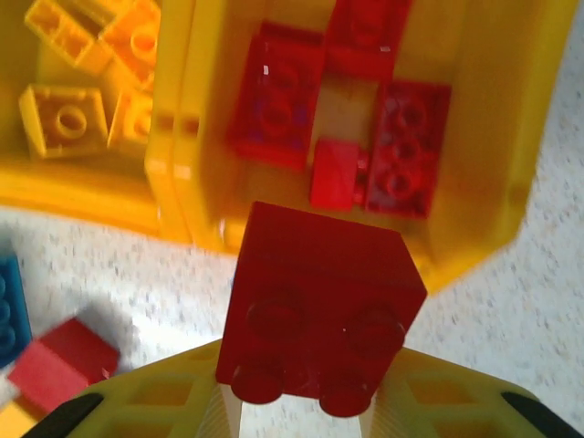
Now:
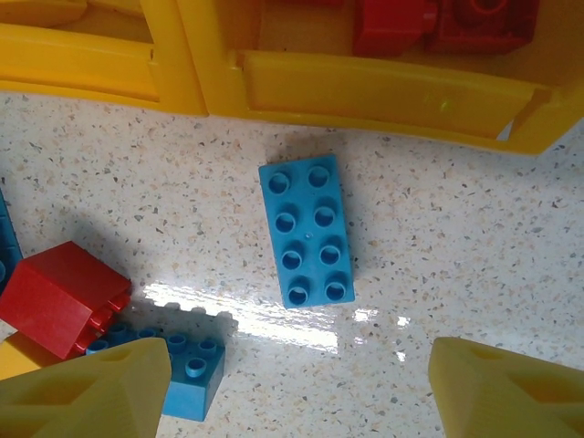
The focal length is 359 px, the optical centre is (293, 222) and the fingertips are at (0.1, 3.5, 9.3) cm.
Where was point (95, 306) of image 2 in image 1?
[89, 373]
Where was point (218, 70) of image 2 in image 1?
[204, 231]
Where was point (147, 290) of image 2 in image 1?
[132, 359]
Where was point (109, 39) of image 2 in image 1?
[125, 197]
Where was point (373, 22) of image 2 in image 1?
[318, 196]
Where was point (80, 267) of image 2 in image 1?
[80, 341]
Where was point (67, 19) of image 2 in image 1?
[88, 157]
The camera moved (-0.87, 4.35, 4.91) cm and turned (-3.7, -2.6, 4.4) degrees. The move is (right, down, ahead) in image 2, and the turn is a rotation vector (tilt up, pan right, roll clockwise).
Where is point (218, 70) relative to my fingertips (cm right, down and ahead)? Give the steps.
In image 1: (204, 231)
Lens distortion: small
Without the rotation = (204, 231) rotated by (3.7, 2.6, -4.4) degrees = (221, 214)
Parallax in y = 214 − 70 = 144 px
Pixels from centre = 214 − 222 = -8 px
Depth = (focal length × move down − pixels from centre × move ahead) ÷ parallax = (359 × 4.35 − (-8) × 4.91) ÷ 144 = (1561.65 − (-39.28)) ÷ 144 = 1600.93 ÷ 144 = 11.1 cm
Right of the camera = (x − centre x) × depth ÷ focal length = (218 − 293) × 11.1 ÷ 359 = -2.3 cm
Down from the camera = (y − centre y) × depth ÷ focal length = (70 − 222) × 11.1 ÷ 359 = -4.7 cm
From the fingertips = (right, down, depth) − fingertips = (-2.3, -4.7, 11.1) − (0.1, 3.5, 9.3) = (-2.4, -8.2, 1.8) cm
Between the fingers? no
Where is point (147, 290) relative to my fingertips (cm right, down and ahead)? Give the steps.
In image 1: (132, 359)
Lens distortion: small
Without the rotation = (132, 359) rotated by (3.7, 2.6, -4.4) degrees = (164, 342)
Parallax in y = 342 − 290 = 52 px
Pixels from centre = 342 − 222 = 120 px
Depth = (focal length × move down − pixels from centre × move ahead) ÷ parallax = (359 × 4.35 − 120 × 4.91) ÷ 52 = (1561.65 − 589.2) ÷ 52 = 972.45 ÷ 52 = 18.7 cm
Right of the camera = (x − centre x) × depth ÷ focal length = (147 − 293) × 18.7 ÷ 359 = -7.6 cm
Down from the camera = (y − centre y) × depth ÷ focal length = (290 − 222) × 18.7 ÷ 359 = 3.5 cm
From the fingertips = (right, down, depth) − fingertips = (-7.6, 3.5, 18.7) − (0.1, 3.5, 9.3) = (-7.7, 0.0, 9.4) cm
Between the fingers? no
